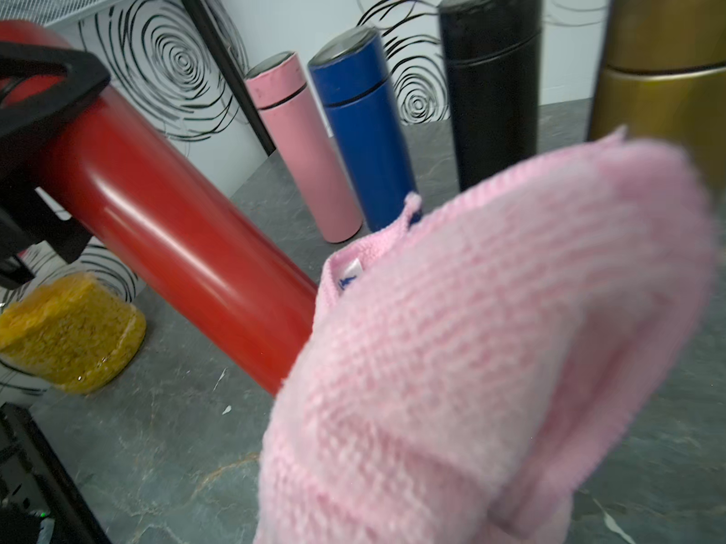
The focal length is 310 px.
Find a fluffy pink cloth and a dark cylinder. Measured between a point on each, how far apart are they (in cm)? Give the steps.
Fluffy pink cloth: at (519, 259), depth ≈ 4.5 cm
Dark cylinder: at (491, 31), depth ≈ 18.4 cm
Offset in the image plane ≈ 14.7 cm
Depth offset = 18.4 - 4.5 = 13.9 cm
Distance = √(offset in the image plane² + depth offset²) = √(14.7² + 13.9²) = 20.2 cm
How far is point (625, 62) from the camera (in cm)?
13.4
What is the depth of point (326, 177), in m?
0.38
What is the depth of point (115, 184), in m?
0.14
